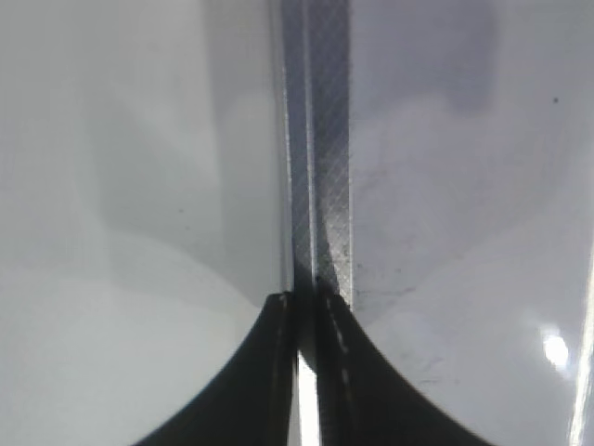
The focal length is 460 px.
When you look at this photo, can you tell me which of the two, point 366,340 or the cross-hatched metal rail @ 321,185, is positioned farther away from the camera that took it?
The cross-hatched metal rail @ 321,185 is deeper.
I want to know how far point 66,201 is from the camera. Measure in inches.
Its depth is about 4 inches.
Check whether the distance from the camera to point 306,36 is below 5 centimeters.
no
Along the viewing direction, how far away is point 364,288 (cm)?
Roughly 13 centimeters.
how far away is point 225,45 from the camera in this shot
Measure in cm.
Estimated at 11 centimeters.
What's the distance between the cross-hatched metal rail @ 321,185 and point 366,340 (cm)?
About 4 centimeters, straight-line.
